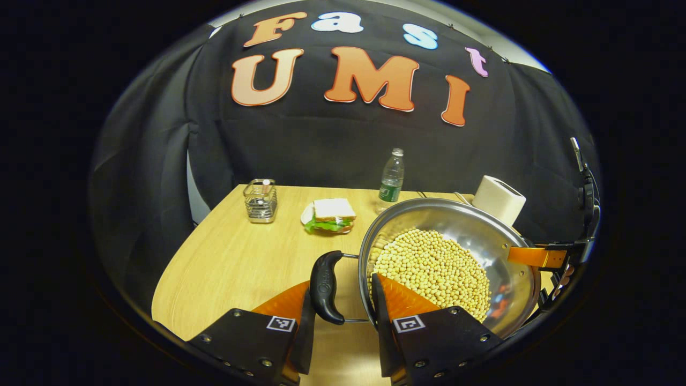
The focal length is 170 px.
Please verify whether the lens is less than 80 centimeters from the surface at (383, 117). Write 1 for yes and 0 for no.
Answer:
1
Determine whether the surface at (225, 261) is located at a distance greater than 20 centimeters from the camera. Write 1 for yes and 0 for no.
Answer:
1
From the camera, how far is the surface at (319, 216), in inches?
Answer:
16 inches.
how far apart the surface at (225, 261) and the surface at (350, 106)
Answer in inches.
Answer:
27 inches.
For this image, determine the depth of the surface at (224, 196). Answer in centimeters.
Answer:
73 centimeters.
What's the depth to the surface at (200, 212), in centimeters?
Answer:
63 centimeters.
